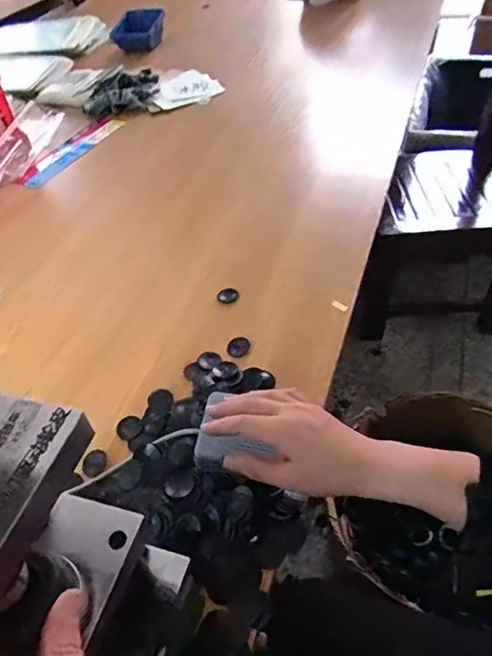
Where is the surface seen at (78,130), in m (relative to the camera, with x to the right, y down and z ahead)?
(-0.367, -0.428, 1.114)

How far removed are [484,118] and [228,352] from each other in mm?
1217

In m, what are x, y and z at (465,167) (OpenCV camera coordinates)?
(0.519, -0.377, 1.220)

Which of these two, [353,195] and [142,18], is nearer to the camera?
[353,195]

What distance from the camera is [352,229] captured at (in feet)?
2.821

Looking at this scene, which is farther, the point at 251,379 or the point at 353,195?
the point at 353,195

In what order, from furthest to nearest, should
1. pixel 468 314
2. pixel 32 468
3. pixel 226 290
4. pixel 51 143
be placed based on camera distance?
pixel 468 314 → pixel 51 143 → pixel 226 290 → pixel 32 468

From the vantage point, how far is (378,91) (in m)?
1.485

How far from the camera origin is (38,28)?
4.737ft

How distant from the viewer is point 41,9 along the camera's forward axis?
221.7 centimetres

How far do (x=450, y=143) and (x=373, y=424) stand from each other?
0.758 metres

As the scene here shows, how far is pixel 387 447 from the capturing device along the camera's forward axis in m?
0.418

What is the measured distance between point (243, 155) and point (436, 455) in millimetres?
885

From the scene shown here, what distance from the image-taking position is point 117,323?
67.1 cm

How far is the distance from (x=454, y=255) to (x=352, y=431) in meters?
1.025

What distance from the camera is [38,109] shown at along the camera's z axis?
3.748ft

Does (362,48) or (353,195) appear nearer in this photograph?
(353,195)

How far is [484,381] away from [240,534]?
40.81 inches

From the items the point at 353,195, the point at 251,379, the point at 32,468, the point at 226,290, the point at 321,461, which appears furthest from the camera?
the point at 353,195

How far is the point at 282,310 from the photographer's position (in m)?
0.676

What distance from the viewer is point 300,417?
16.50 inches

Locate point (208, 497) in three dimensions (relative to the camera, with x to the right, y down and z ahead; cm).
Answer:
(-3.6, 16.3, 47.8)

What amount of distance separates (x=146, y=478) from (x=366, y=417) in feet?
1.968
